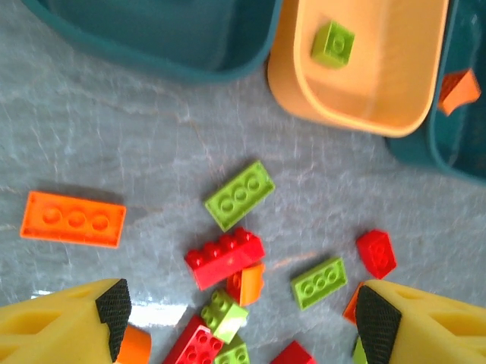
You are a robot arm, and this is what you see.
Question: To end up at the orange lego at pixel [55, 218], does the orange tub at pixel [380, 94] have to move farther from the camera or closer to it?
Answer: closer

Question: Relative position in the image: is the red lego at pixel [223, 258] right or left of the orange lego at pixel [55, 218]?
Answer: right

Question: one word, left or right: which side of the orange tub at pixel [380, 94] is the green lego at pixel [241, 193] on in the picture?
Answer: left

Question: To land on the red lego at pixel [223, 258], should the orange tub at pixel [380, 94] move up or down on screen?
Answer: down

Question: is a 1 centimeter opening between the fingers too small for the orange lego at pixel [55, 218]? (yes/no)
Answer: yes

